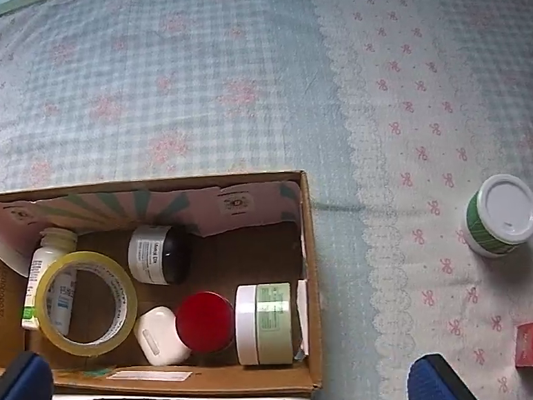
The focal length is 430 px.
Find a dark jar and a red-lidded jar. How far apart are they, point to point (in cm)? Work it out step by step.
Dark jar: pixel (158, 254), depth ≈ 36.8 cm
Red-lidded jar: pixel (203, 320), depth ≈ 35.4 cm
Offset across the image ≈ 6.8 cm
Depth offset = 36.8 - 35.4 = 1.4 cm
Straight-line distance = √(offset across the image² + depth offset²) = √(6.8² + 1.4²) = 6.9 cm
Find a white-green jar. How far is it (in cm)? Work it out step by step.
Location: (263, 323)
Edges: (262, 284), (265, 365)
Size in pixels = √((265 - 262)² + (365 - 284)²) = 81 px
Real size ≈ 6.5 cm
Depth = focal length × real size / size in pixels = 430 × 6.5 / 81 = 34.5 cm
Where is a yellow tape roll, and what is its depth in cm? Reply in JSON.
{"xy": [85, 303], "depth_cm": 41.8}
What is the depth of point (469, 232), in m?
0.36
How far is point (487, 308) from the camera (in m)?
0.35
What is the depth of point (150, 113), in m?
0.48
